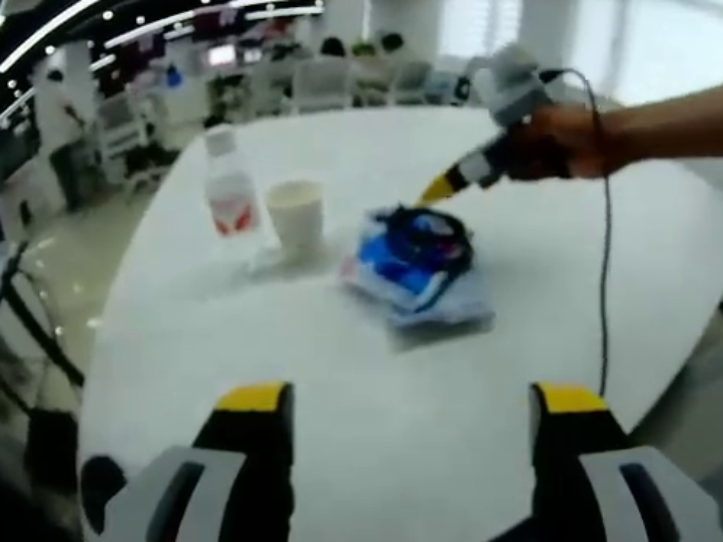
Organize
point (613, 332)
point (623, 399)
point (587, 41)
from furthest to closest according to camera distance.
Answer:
1. point (587, 41)
2. point (613, 332)
3. point (623, 399)

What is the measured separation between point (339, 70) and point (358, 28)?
359.3cm

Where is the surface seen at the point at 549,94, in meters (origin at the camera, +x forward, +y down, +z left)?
(0.220, -0.171, -0.175)

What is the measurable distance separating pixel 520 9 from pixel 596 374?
3711 mm

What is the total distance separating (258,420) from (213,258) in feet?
1.178

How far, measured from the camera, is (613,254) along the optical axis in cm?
37.6

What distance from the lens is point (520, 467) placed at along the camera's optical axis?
0.183 meters

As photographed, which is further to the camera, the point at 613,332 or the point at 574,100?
the point at 574,100

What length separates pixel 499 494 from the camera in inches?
6.68

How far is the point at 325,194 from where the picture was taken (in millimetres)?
517

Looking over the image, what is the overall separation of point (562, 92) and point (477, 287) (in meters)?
1.724

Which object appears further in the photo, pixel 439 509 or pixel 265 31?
pixel 265 31

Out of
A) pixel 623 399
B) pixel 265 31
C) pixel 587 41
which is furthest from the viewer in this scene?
pixel 265 31

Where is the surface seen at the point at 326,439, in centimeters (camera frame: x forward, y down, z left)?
(21.9, 13.3, 3.2)

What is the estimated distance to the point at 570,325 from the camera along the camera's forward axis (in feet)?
0.936

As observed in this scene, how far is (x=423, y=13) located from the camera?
362.9 cm

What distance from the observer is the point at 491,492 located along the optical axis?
0.566 ft

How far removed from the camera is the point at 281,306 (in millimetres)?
329

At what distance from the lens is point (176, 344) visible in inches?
11.27

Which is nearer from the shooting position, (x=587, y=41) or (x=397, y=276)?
(x=397, y=276)

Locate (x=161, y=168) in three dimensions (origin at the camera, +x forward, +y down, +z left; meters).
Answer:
(2.401, -0.932, 1.973)

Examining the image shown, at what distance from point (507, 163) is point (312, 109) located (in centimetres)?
229.7

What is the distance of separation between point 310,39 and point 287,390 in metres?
5.956
